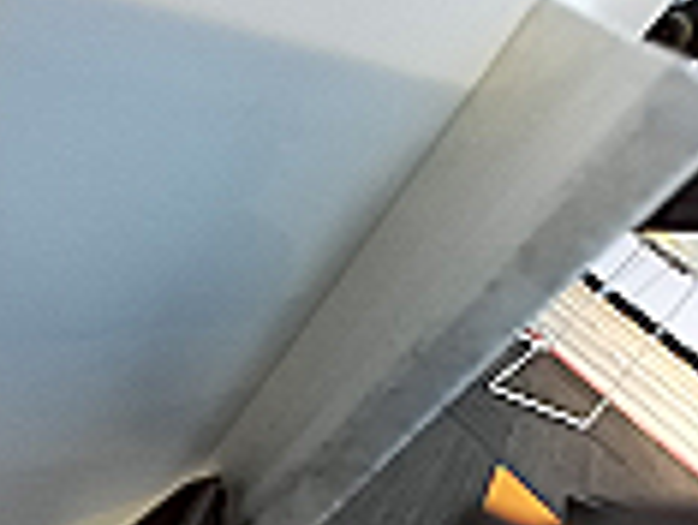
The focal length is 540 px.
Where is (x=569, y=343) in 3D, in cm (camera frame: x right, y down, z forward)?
(114.4, 42.3, 292.2)

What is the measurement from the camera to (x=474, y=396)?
2.083 m

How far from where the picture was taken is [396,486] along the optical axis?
1.533 meters

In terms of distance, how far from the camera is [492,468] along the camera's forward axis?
5.952 ft

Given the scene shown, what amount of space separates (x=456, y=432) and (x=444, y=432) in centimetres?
5.7

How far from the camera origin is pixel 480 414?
6.634 ft

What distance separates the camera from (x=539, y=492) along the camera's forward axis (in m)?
1.850

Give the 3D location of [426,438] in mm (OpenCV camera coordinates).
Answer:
(248, 571, 1754)

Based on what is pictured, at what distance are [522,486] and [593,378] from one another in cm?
112.4

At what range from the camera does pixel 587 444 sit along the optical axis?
2245 millimetres

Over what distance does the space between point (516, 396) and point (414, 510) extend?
907mm

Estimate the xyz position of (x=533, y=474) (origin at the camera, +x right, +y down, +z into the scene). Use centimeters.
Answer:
(63.5, 73.5, 190.8)

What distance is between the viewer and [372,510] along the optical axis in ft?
4.661

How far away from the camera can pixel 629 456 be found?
234.0cm

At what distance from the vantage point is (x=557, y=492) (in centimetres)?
189.8
